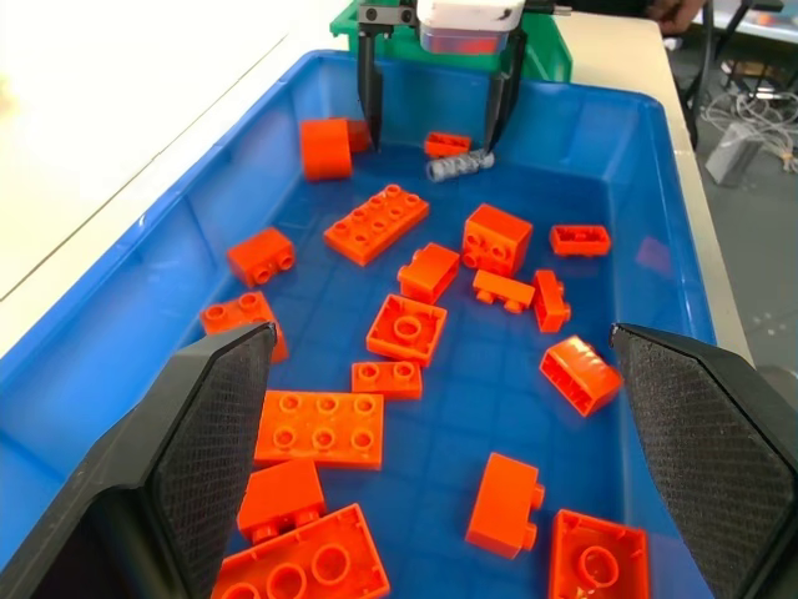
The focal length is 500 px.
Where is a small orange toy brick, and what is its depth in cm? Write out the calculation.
Pixel: (511, 492)
Edge pixels: (496, 553), (521, 463)
Size in pixels = √((521 − 496)² + (553 − 463)²) = 93 px
Actual size ≈ 3.2 cm
Depth = focal length × actual size / size in pixels = 500 × 3.2 / 93 = 17.2 cm
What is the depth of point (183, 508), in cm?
6.2
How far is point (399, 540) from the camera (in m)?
0.176
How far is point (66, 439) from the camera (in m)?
0.177
